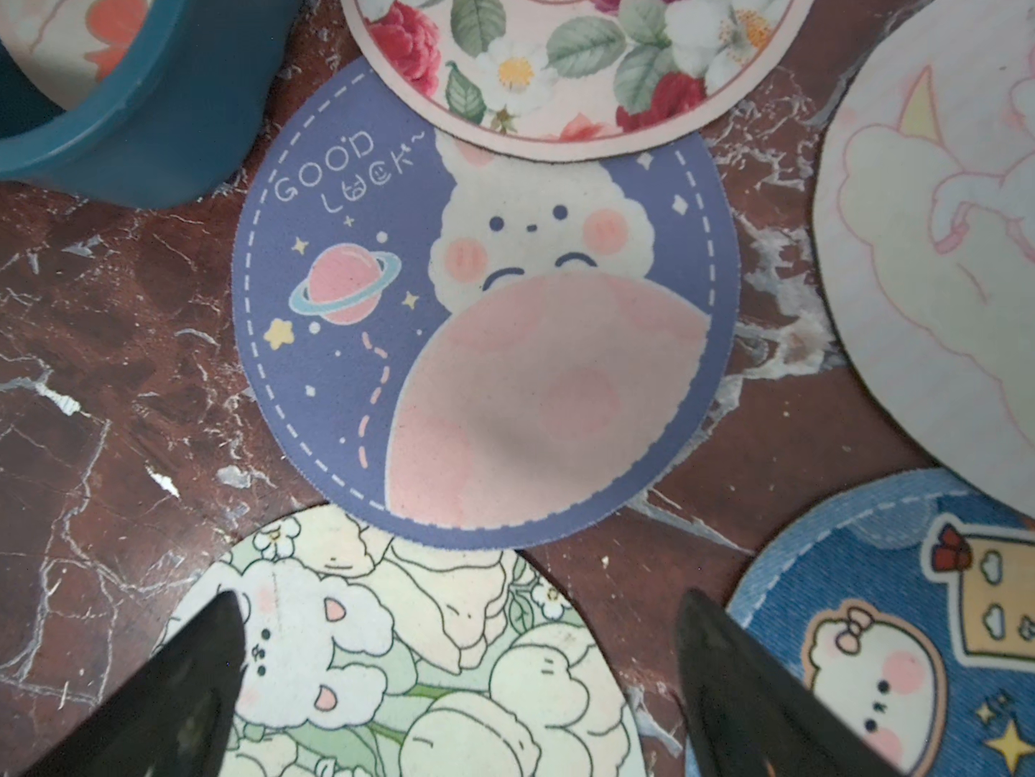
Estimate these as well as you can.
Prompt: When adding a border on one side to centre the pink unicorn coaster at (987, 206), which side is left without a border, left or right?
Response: Left

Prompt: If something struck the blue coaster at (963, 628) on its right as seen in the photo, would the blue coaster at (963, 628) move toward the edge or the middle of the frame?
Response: The middle

